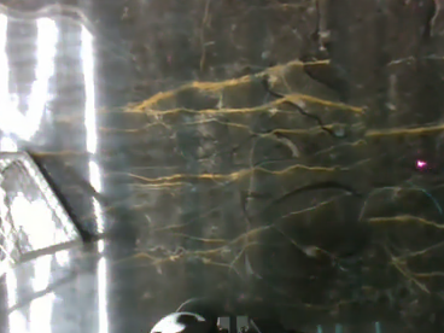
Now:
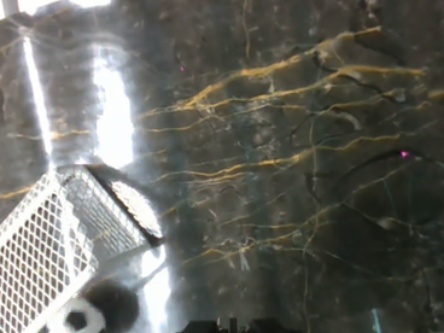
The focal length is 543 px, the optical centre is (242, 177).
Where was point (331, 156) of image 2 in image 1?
[267, 178]
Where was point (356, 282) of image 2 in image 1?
[275, 305]
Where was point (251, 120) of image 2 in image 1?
[196, 132]
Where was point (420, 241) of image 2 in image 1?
[340, 274]
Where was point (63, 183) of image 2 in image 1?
[2, 169]
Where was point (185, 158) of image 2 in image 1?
[128, 160]
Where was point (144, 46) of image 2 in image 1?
[102, 43]
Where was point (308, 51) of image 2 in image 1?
[258, 73]
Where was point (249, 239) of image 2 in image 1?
[179, 248]
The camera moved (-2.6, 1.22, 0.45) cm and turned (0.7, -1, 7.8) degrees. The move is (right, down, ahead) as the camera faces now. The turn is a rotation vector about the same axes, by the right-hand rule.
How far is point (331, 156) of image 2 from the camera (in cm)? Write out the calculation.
In image 1: (267, 178)
Lens distortion: small
With the camera's turn undone = (267, 178) rotated by (-0.7, 1, -7.8) degrees = (277, 181)
Shift in x = 277 − 331 = -54 px
Pixels from centre = 277 − 242 = 35 px
Depth = (focal length × move right − pixels from centre × move ahead) / shift = (543 × (-2.6) − 35 × 0.45) / (-54) = (-1411.8 − 15.75) / (-54) = -1427.55 / (-54) = 26.4 cm
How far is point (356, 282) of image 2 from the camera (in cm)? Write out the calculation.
In image 1: (275, 305)
Lens distortion: small
With the camera's turn undone = (275, 305) rotated by (-0.7, 1, -7.8) degrees = (302, 306)
Shift in x = 302 − 356 = -54 px
Pixels from centre = 302 − 242 = 60 px
Depth = (focal length × move right − pixels from centre × move ahead) / shift = (543 × (-2.6) − 60 × 0.45) / (-54) = (-1411.8 − 27) / (-54) = -1438.8 / (-54) = 26.6 cm
